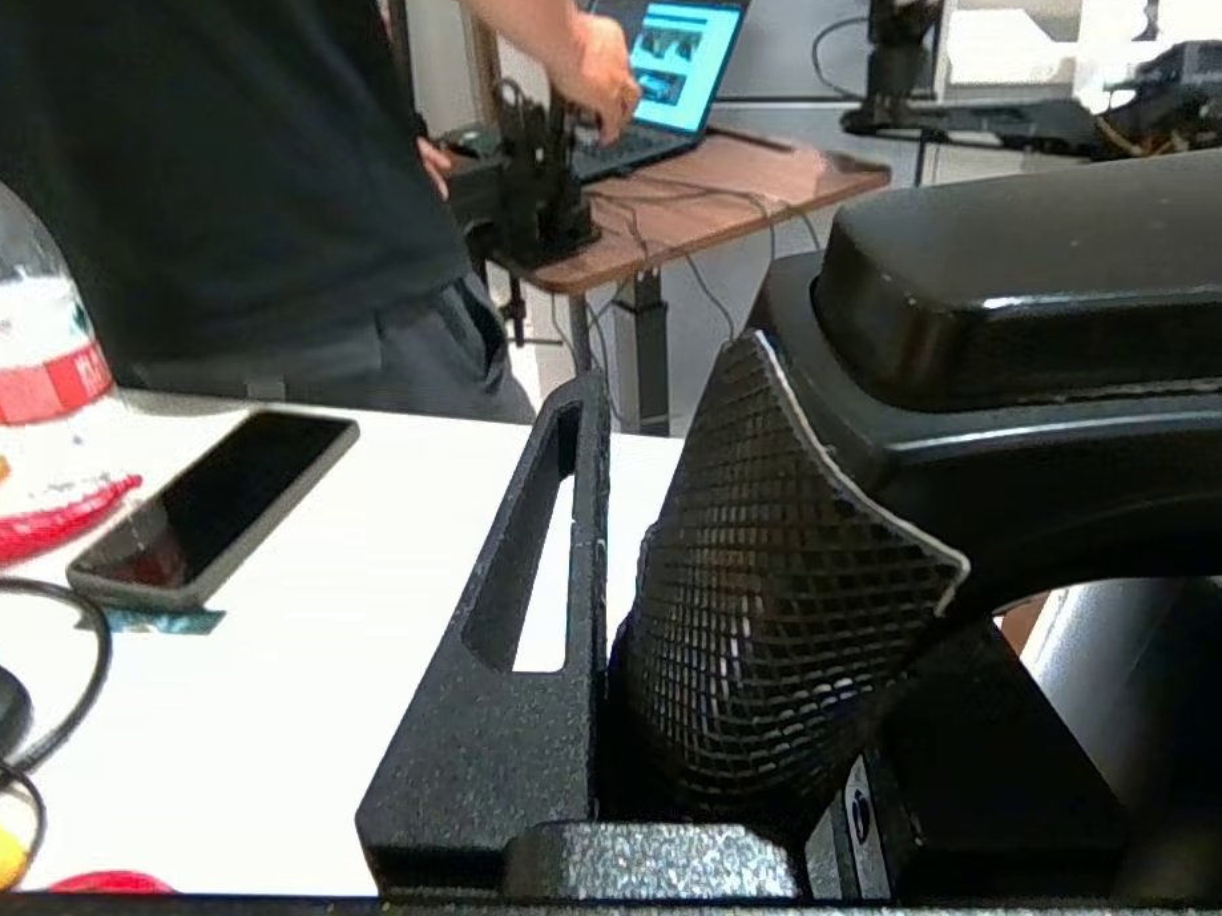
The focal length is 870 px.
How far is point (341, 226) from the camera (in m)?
0.59
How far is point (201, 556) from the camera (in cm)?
42.3
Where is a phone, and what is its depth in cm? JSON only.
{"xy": [180, 541], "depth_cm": 43.2}
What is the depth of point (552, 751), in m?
0.07
